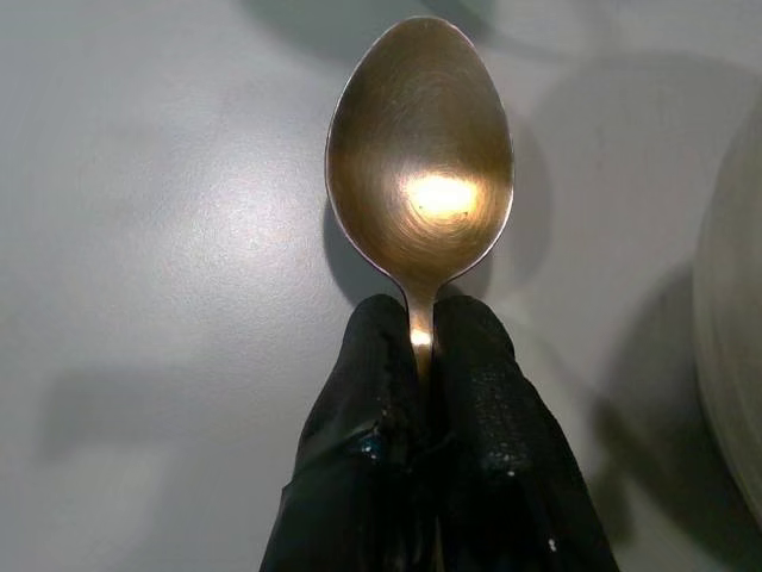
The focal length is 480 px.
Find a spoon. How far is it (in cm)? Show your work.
Pixel: (419, 162)
Opposite edges: (347, 235), (512, 149)
Size in the image = sqrt((512 - 347)**2 + (235 - 149)**2) = 186 px
True size ~ 4.3 cm
Distance = focal length * true size / size in the image = 480 * 4.3 / 186 = 11.1 cm
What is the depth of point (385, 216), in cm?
10.6
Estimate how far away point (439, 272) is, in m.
0.10
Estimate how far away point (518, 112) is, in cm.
13.6
